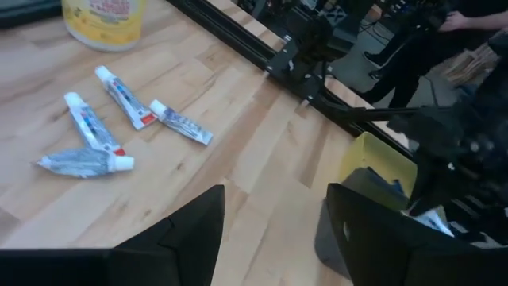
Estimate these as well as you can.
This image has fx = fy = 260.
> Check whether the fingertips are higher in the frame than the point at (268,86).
No.
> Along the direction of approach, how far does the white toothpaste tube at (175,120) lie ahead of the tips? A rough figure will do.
Projected onto the approach axis, the distance from the fingertips to the white toothpaste tube at (175,120) comes to 267 millimetres.
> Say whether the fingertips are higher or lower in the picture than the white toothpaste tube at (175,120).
The fingertips are lower in the picture.
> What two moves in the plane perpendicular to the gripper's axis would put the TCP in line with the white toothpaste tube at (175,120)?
Aligning the claw with the white toothpaste tube at (175,120) in the gripper's frame takes 127 millimetres left and 38 millimetres down.
